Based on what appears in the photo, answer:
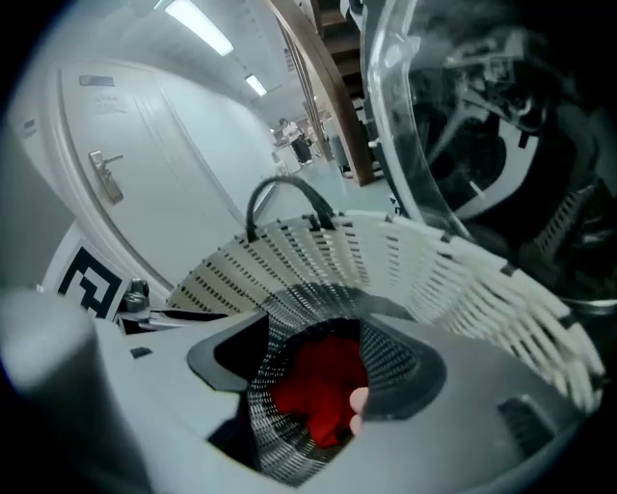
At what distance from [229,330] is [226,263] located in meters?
0.19

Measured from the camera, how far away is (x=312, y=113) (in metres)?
1.92

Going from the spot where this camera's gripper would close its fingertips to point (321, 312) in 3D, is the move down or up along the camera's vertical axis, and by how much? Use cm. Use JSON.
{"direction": "down", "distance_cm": 10.6}

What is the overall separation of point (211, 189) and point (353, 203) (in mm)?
1224

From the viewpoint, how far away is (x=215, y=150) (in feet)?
4.12

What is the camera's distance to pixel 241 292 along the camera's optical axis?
0.26 m

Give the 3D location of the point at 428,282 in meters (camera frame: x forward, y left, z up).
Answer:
(0.095, -0.089, -0.030)

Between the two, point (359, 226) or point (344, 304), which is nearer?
point (359, 226)

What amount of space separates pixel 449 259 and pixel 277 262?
219mm

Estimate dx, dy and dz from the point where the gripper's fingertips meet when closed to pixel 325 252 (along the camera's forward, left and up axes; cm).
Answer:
(7.1, -2.1, 4.3)

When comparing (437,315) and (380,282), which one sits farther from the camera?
(380,282)

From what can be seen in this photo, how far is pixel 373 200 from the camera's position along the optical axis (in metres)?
0.92

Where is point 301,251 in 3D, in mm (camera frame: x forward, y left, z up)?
(198, 18, -10)

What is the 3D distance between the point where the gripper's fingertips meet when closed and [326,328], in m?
0.29

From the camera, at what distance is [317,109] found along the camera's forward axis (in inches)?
66.43

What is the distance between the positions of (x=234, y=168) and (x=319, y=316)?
6.357ft

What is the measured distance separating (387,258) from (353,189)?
3.965 feet

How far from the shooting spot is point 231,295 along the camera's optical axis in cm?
24.9

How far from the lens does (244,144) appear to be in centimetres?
201.0

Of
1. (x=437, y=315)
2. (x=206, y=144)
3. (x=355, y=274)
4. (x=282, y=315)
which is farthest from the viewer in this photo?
(x=206, y=144)

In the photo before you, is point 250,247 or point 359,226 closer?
point 359,226

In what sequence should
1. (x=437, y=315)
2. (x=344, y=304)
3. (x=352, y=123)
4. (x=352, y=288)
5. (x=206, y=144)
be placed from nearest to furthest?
(x=437, y=315) < (x=352, y=288) < (x=344, y=304) < (x=352, y=123) < (x=206, y=144)

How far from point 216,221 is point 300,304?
115.1 cm

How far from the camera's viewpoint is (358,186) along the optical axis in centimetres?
119.7

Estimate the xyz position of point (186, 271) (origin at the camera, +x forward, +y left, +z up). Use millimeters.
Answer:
(711, 777, -167)

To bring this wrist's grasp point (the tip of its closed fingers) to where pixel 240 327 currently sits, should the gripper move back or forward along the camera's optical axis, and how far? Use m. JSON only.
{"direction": "back", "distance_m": 0.035}

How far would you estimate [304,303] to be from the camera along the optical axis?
304 mm
